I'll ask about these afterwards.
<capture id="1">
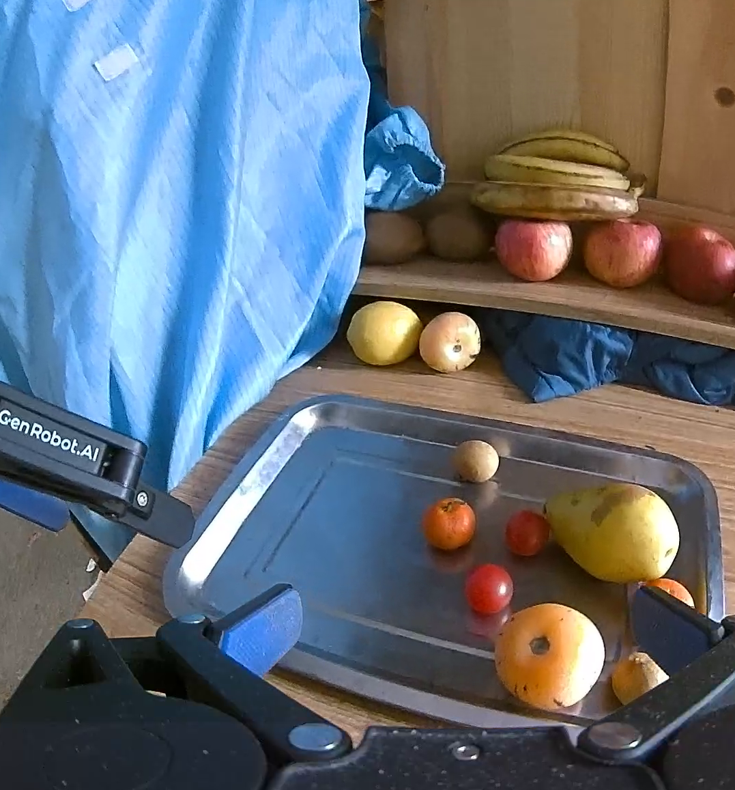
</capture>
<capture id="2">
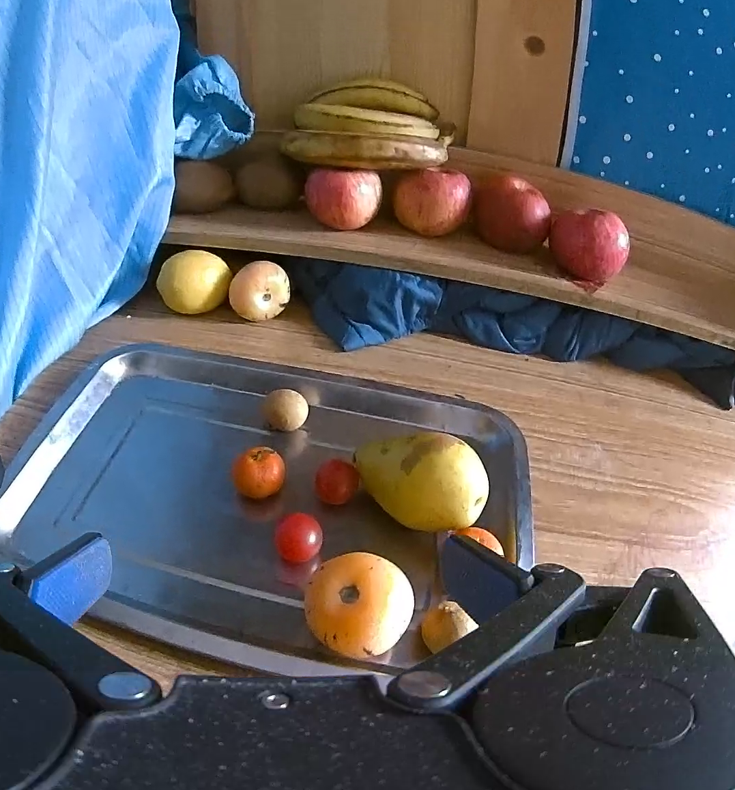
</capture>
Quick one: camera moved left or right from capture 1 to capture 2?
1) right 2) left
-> 1)
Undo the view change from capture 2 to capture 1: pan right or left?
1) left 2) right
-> 2)
